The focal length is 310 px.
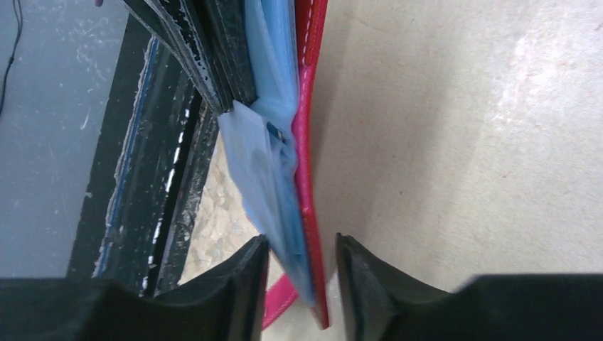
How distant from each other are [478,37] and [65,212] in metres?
0.396

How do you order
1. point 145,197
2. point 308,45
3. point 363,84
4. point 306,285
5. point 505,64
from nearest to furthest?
point 308,45, point 306,285, point 505,64, point 363,84, point 145,197

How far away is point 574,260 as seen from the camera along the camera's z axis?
12.9 centimetres

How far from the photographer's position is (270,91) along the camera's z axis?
0.103m

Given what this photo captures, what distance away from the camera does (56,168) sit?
337mm

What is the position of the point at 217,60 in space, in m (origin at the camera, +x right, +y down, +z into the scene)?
(-0.030, -0.038, 0.104)

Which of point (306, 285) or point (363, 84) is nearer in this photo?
point (306, 285)

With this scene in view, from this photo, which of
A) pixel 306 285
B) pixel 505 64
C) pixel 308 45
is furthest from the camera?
pixel 505 64

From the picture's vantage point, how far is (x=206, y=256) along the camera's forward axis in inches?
9.07

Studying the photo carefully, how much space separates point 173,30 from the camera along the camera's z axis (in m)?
0.097

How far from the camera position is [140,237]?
10.42 inches

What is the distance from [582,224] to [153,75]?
306mm

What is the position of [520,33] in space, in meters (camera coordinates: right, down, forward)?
(0.101, -0.067, 0.144)

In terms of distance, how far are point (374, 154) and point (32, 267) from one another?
0.409 metres

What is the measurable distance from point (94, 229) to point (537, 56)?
1.190 feet

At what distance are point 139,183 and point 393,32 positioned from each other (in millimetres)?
236

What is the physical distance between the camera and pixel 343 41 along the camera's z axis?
7.40 inches

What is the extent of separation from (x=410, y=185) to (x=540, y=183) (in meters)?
0.056

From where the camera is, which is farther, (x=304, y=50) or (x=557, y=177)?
(x=557, y=177)

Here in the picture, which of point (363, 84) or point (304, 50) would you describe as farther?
point (363, 84)

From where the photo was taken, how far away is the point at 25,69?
391 mm

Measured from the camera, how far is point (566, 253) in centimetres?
13.0

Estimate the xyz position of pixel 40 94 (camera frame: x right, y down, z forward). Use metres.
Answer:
(-0.321, -0.096, 0.367)
